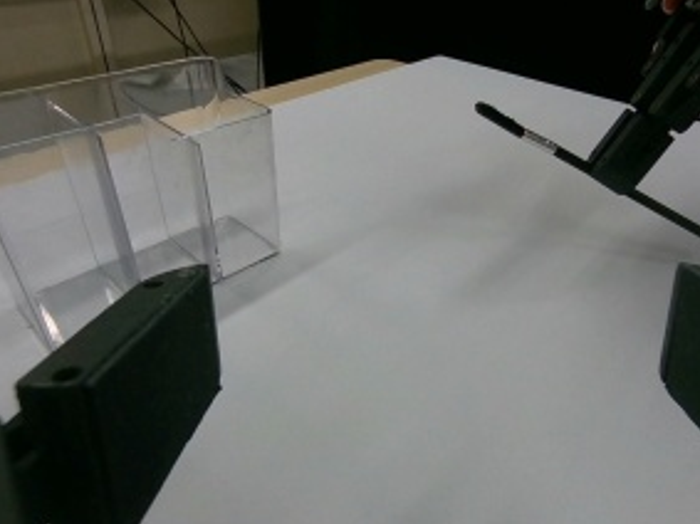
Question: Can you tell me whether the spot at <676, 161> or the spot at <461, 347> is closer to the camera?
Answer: the spot at <461, 347>

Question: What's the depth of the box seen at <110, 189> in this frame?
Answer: 0.234 metres

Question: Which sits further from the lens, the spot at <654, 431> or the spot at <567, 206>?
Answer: the spot at <567, 206>

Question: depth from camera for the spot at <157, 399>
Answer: 0.077 metres

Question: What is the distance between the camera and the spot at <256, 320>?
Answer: 0.278 metres

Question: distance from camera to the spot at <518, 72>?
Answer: 1.216 metres

